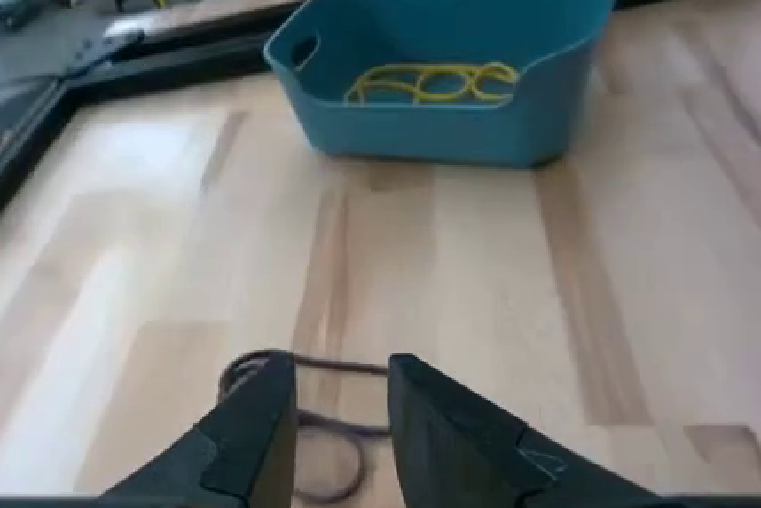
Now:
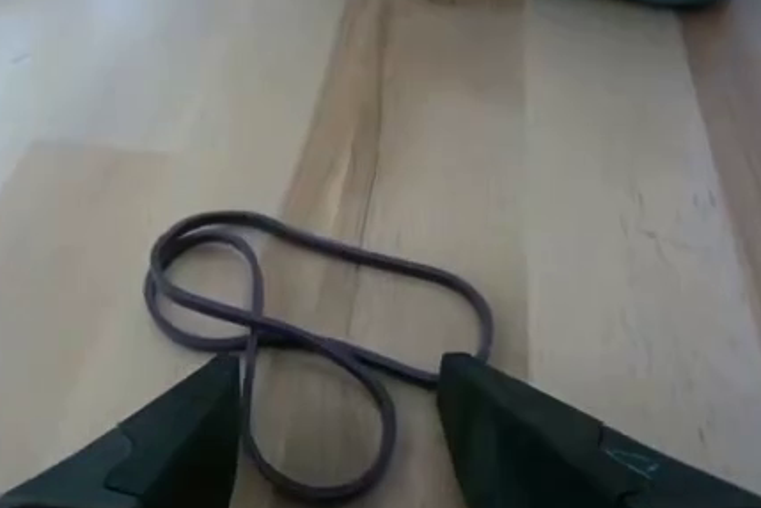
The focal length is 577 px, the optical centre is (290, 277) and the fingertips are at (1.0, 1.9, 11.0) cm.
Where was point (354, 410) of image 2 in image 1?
[342, 454]
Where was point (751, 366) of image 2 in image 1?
[569, 391]
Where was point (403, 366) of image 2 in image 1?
[368, 427]
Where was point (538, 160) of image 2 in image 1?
[444, 287]
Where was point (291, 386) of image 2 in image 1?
[306, 447]
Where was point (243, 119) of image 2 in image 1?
[265, 292]
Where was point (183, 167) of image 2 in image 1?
[234, 329]
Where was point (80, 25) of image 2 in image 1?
[160, 244]
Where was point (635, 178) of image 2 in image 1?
[503, 287]
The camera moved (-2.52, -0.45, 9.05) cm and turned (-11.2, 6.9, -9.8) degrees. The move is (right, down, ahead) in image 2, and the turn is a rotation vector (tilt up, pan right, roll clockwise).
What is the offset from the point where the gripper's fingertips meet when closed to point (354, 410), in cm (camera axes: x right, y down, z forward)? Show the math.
Match in image 1: (342, 454)
Lens distortion: small
Corrected for the turn = (342, 454) rotated by (11.2, -6.9, 9.8) degrees = (252, 337)
Parallax in x = 252 - 354 = -102 px
Pixels from centre = 252 - 290 = -38 px
Depth = (focal length * move right - pixels from centre * move ahead) / parallax = (577 * (-2.52) - (-38) * 9.05) / (-102) = (-1454.04 - (-343.9)) / (-102) = -1110.14 / (-102) = 10.9 cm
Right of the camera = (x - centre x) * depth / focal length = (354 - 290) * 10.9 / 577 = 1.2 cm
Down from the camera = (y - centre y) * depth / focal length = (410 - 277) * 10.9 / 577 = 2.5 cm
From the fingertips = (right, down, depth) - fingertips = (1.2, 2.5, 10.9) - (1.0, 1.9, 11.0) = (0.2, 0.6, -0.1) cm
Is that point where the fingertips would close? yes
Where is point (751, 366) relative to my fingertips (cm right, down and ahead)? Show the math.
Match in image 1: (569, 391)
Lens distortion: small
Corrected for the turn = (569, 391) rotated by (11.2, -6.9, 9.8) degrees = (470, 311)
Parallax in x = 470 - 751 = -281 px
Pixels from centre = 470 - 290 = 180 px
Depth = (focal length * move right - pixels from centre * move ahead) / parallax = (577 * (-2.52) - 180 * 9.05) / (-281) = (-1454.04 - 1629) / (-281) = -3083.04 / (-281) = 11.0 cm
Right of the camera = (x - centre x) * depth / focal length = (751 - 290) * 11.0 / 577 = 8.8 cm
Down from the camera = (y - centre y) * depth / focal length = (366 - 277) * 11.0 / 577 = 1.7 cm
From the fingertips = (right, down, depth) - fingertips = (8.8, 1.7, 11.0) - (1.0, 1.9, 11.0) = (7.8, -0.2, 0.0) cm
Is that point where the fingertips would close? no
